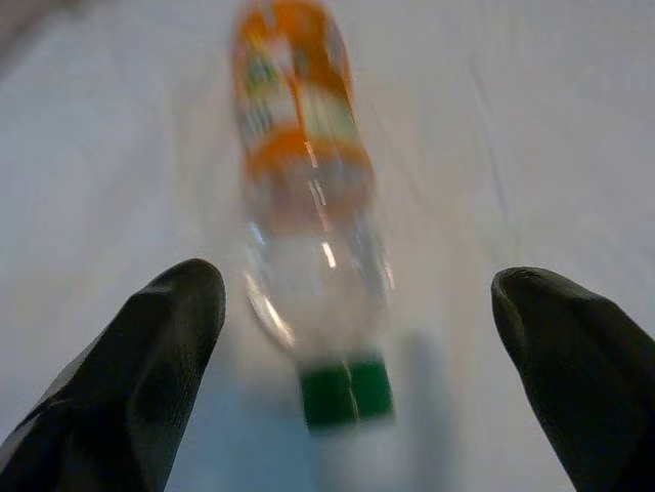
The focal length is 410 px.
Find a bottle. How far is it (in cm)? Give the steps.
Pixel: (317, 272)
Opposite edges: (250, 220), (373, 212)
Size in the image = √((373 − 250)² + (220 − 212)²) = 123 px
Actual size ≈ 5.4 cm
Distance from the camera = focal length × actual size / size in the image = 410 × 5.4 / 123 = 18.0 cm
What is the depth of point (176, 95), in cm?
20.5
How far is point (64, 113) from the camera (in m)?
0.196
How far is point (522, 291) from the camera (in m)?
0.089
